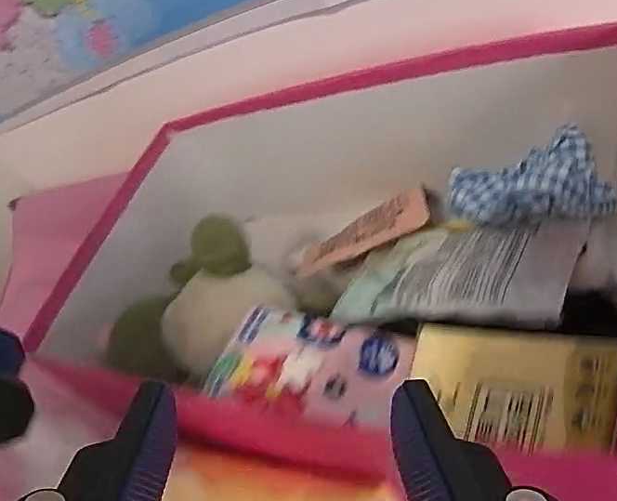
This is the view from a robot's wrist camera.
Operator: Compared with the surface at [554, 448], is the surface at [44, 213] farther from the camera?
Robot: Yes.
Operator: What's the distance to the surface at [183, 79] from the camera position?
Robot: 15.2 inches.
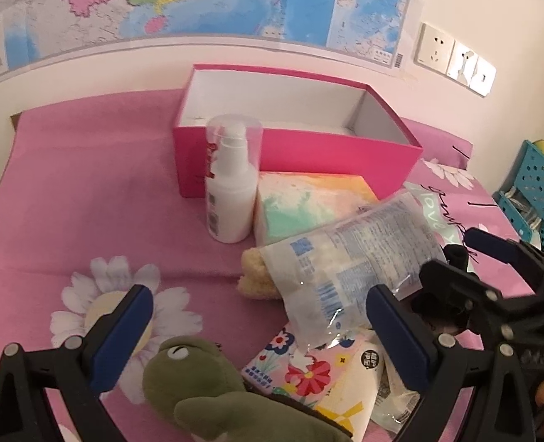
Operator: Compared with the surface at [391, 282], is the surface at [339, 178] farther from the camera?
Robot: Yes.
Operator: What's the distance to the surface at [456, 210] from the camera position?
Robot: 13.5 inches.
